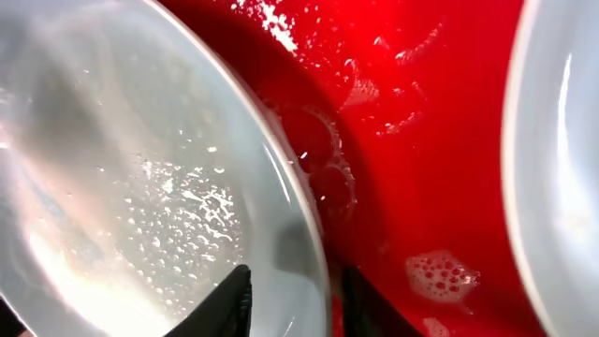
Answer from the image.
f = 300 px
To put the tray at pixel (x=421, y=140) dead centre, is aiming the camera a bit more to the right the correct fix? Return JSON.
Answer:
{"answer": "yes"}
If you counted objects on each side of the photo's vertical midline, which side's count, left or right, would leave out the tray at pixel (x=421, y=140)? Return JSON.
Answer:
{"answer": "left"}
